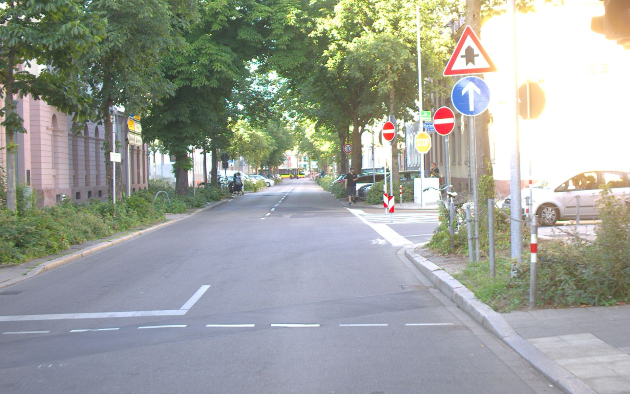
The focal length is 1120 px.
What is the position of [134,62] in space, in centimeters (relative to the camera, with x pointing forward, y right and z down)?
(3476, -553, -400)

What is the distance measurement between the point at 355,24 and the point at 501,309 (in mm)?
41263

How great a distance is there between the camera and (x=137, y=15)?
33.3 metres

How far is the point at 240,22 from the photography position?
1997 inches

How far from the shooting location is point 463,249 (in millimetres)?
19084

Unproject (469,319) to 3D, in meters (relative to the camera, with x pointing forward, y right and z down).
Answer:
(12.14, 1.69, 1.36)

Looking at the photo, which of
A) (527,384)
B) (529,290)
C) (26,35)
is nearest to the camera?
(527,384)

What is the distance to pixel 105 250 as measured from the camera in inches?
964

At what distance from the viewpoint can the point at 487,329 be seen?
37.4ft

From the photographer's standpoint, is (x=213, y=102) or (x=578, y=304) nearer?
(x=578, y=304)

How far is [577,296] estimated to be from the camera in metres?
11.9

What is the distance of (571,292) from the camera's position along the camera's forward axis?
12231 millimetres

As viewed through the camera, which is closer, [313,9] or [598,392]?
[598,392]

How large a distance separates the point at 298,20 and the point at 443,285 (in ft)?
114

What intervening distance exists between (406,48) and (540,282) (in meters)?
36.9

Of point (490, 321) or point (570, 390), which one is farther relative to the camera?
point (490, 321)

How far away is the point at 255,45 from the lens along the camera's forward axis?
51.6 meters

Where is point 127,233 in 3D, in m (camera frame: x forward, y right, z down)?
(29.40, -4.84, 1.04)

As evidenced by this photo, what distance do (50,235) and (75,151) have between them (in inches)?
1182

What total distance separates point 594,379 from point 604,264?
12.9ft

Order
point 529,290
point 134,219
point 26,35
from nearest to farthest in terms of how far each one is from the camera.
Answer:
point 529,290, point 26,35, point 134,219

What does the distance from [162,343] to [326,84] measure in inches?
1939

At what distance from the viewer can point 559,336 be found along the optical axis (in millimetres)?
10453
